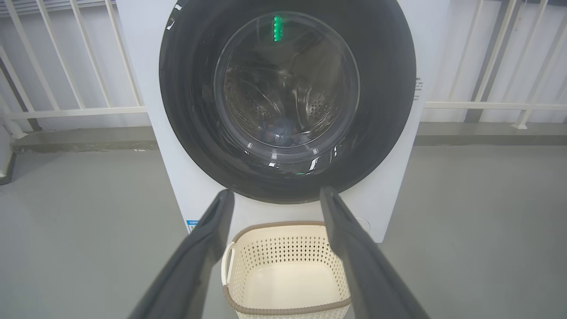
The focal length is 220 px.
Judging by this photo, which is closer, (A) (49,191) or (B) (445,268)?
(B) (445,268)

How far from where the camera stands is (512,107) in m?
1.23

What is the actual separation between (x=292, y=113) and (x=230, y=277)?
36.2 centimetres

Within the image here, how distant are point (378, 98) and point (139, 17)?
0.43m

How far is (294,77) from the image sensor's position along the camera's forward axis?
0.44 m

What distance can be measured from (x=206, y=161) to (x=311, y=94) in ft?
0.85

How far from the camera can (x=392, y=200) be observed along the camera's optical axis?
53.5 cm

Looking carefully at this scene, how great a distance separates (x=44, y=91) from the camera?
104.4cm

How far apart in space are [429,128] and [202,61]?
4.371 feet

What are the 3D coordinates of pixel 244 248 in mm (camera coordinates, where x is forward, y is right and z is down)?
(526, -94, 229)

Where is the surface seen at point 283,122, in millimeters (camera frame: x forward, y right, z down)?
(487, 0, -74)

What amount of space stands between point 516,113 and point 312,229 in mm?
1670

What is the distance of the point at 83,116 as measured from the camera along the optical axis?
3.851 feet

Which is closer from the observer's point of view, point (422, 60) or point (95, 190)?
point (422, 60)

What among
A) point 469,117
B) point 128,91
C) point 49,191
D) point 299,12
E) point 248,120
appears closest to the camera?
point 299,12

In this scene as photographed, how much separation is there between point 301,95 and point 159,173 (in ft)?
2.67

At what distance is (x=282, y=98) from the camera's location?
46.6cm

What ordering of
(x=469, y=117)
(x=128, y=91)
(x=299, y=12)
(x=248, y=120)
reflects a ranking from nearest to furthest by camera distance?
(x=299, y=12) < (x=248, y=120) < (x=128, y=91) < (x=469, y=117)

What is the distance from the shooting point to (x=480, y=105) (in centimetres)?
123.4

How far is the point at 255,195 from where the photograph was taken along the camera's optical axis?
0.48 meters

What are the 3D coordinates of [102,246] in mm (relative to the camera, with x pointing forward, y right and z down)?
(635, -549, 277)

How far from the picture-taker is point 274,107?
47.5 centimetres

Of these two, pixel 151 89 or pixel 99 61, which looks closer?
pixel 151 89
